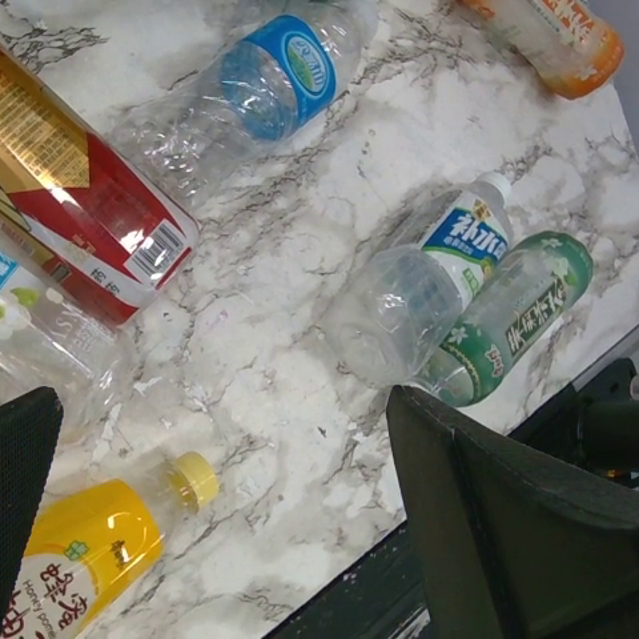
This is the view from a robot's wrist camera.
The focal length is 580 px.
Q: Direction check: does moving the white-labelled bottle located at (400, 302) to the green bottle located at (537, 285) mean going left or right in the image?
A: right
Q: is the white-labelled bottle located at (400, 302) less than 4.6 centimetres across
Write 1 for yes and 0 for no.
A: 0
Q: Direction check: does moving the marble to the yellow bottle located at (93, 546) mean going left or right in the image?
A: left
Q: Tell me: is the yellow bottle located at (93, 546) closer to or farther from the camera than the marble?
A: closer
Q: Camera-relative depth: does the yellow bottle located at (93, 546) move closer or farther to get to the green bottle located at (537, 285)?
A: farther
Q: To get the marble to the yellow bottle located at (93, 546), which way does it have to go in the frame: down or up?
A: down
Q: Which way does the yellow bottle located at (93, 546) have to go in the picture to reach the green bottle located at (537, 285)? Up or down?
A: up
